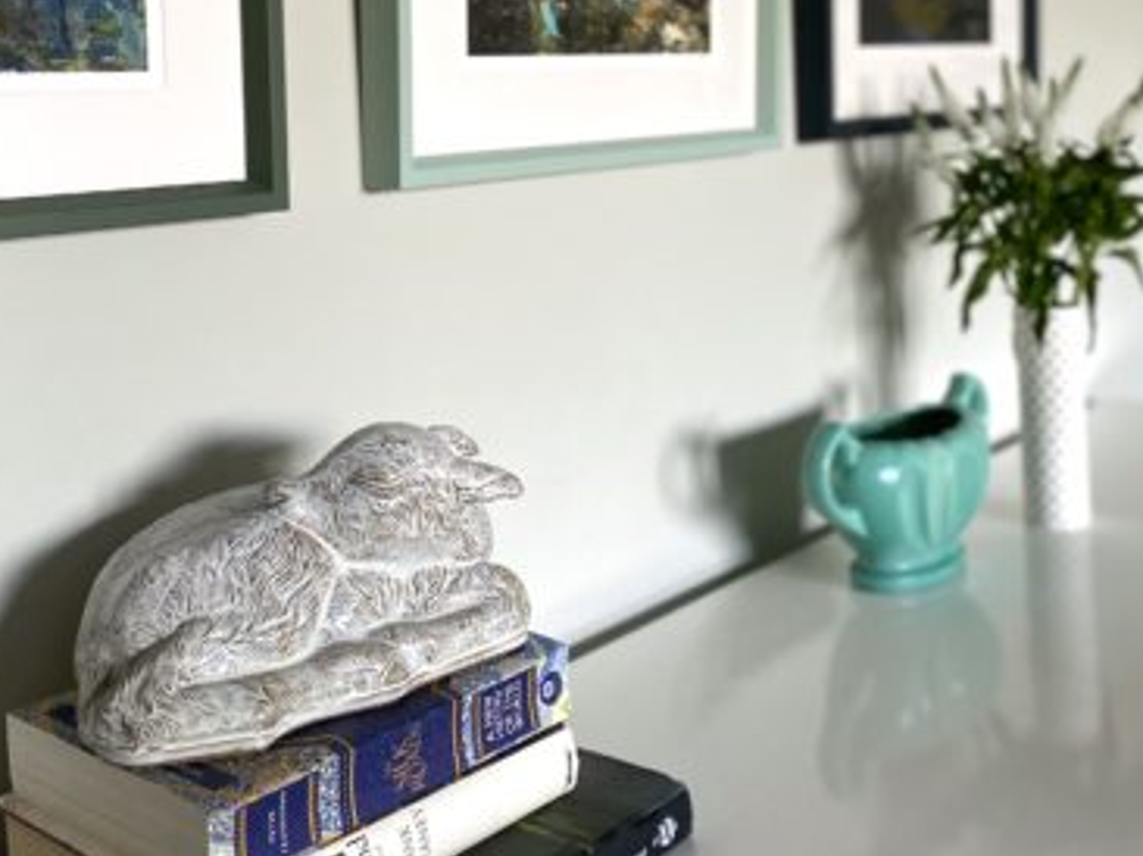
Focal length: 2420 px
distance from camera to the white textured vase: 1.90 m
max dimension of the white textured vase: 0.17 m
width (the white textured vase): 0.05 m
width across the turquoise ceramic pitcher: 0.13 m
